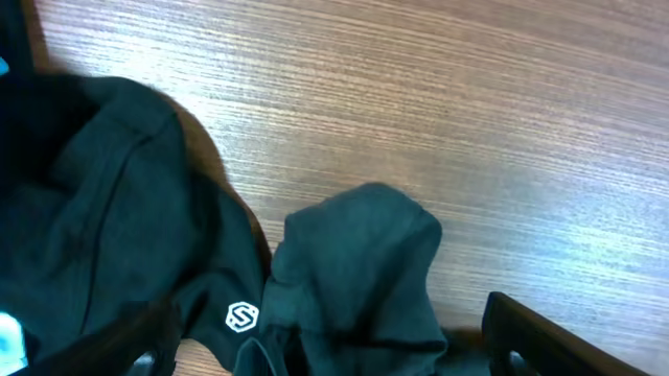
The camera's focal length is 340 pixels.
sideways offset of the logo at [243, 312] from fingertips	5 centimetres to the left
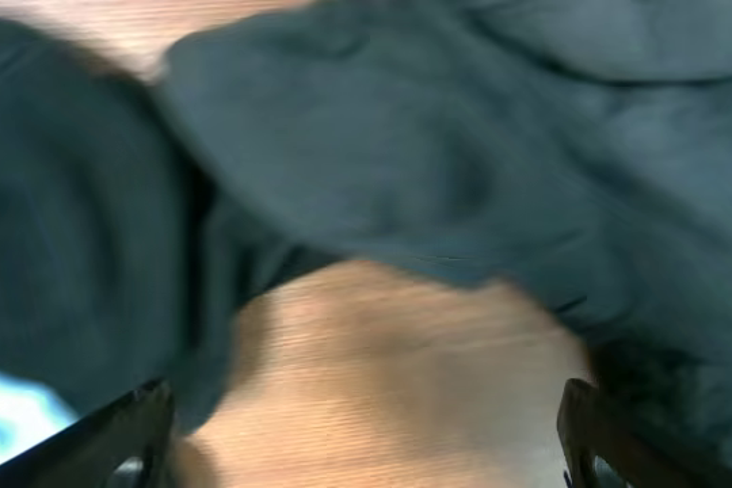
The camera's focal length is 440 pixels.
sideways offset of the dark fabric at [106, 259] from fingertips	9 centimetres to the left
